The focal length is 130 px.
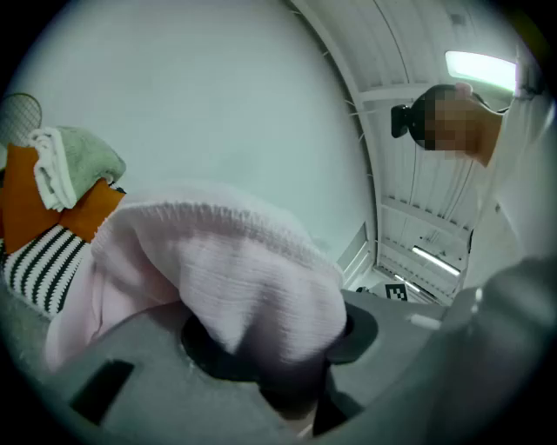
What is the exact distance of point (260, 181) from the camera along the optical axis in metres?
1.012

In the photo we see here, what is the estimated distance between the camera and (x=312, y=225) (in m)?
1.535

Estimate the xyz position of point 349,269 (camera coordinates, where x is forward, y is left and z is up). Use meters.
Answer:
(3.255, -1.944, -1.395)

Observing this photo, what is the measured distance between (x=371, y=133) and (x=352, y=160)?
42.9 centimetres

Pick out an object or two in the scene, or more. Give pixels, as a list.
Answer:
- cloth [234,269]

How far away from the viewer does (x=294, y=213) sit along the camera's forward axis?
51.77 inches

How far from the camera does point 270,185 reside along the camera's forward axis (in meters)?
1.068

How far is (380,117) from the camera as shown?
3.471ft

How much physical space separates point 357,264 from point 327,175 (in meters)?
3.256

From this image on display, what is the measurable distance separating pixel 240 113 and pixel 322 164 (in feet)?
2.967

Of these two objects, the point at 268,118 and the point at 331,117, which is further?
the point at 331,117

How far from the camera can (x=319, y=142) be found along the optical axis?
1153 millimetres

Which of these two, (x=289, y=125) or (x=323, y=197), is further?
(x=323, y=197)

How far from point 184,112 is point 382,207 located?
3.180m

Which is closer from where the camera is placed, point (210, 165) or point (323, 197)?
point (210, 165)

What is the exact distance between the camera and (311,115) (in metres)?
0.998

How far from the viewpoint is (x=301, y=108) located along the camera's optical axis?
0.932 meters

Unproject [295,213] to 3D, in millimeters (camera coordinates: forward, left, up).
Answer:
(1319, -167, 62)
